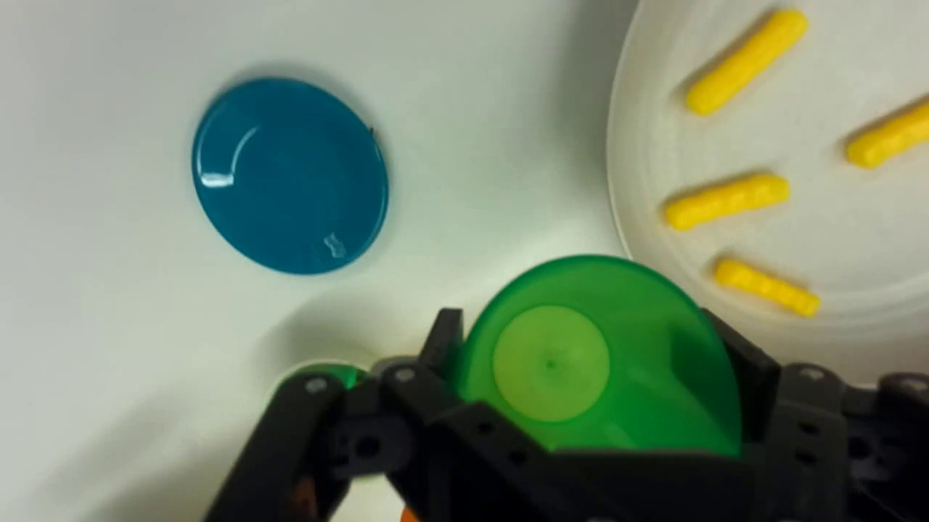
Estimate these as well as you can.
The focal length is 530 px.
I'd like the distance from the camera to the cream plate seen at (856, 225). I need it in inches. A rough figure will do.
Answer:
10 inches or so.
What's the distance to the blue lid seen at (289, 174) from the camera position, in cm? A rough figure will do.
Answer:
Roughly 26 centimeters from the viewpoint.
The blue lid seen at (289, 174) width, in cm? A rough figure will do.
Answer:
Somewhere near 10 centimeters.
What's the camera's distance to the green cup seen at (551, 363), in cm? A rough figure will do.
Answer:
16 centimeters or so.
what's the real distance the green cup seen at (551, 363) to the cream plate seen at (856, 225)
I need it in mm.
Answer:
193 millimeters
